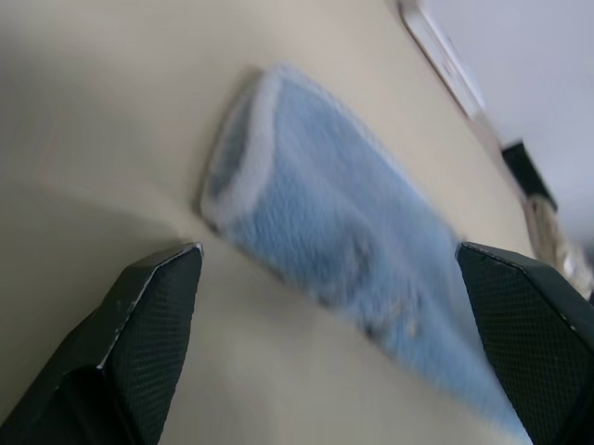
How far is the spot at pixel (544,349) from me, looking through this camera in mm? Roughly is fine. Roughly 65 mm.
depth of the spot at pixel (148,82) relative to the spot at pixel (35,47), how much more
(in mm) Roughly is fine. Roughly 21 mm.
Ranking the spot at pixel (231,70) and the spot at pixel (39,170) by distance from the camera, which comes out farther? The spot at pixel (231,70).
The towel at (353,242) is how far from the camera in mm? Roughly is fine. Roughly 133 mm.
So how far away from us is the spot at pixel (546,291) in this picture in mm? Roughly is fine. Roughly 66 mm.
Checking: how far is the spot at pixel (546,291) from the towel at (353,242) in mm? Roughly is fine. Roughly 72 mm.
